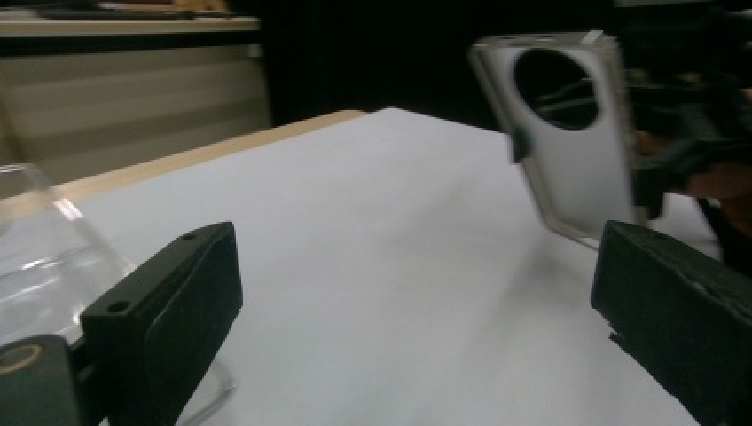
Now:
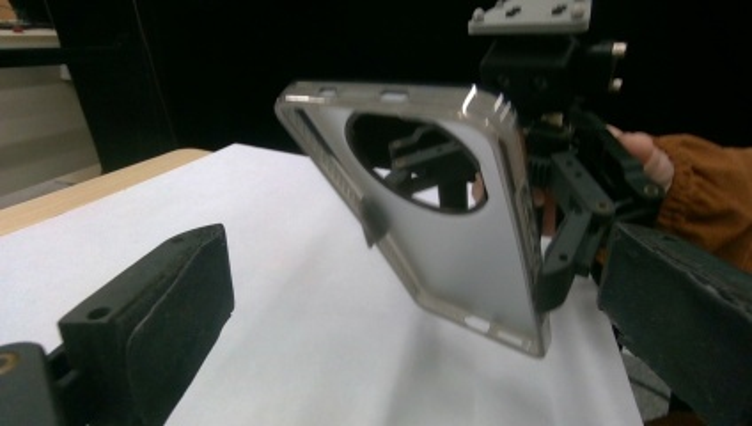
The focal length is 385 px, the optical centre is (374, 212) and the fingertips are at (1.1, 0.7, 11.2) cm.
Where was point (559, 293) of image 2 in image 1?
[653, 193]
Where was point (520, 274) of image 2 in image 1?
[621, 175]
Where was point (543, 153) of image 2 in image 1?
[671, 104]
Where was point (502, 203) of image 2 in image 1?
[608, 111]
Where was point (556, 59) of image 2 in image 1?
[691, 23]
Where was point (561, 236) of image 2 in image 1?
[662, 152]
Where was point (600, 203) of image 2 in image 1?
[705, 134]
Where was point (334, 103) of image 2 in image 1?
[505, 45]
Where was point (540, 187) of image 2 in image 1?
[666, 135]
